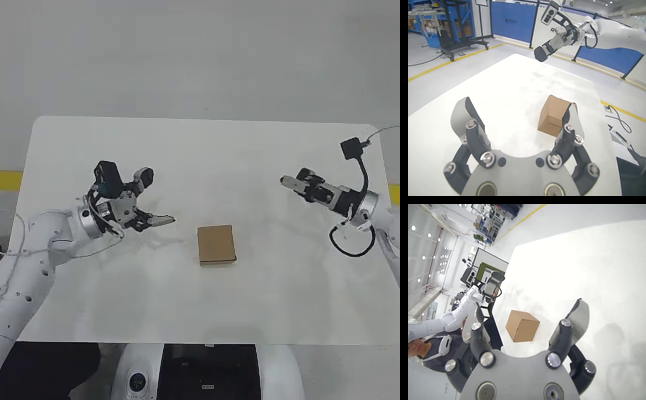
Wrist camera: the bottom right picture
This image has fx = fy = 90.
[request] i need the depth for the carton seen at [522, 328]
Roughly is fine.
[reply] roughly 12 inches
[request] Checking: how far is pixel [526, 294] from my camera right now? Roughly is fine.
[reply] roughly 17 inches
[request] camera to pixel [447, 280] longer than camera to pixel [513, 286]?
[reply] yep
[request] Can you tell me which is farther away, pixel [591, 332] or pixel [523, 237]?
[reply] pixel [523, 237]
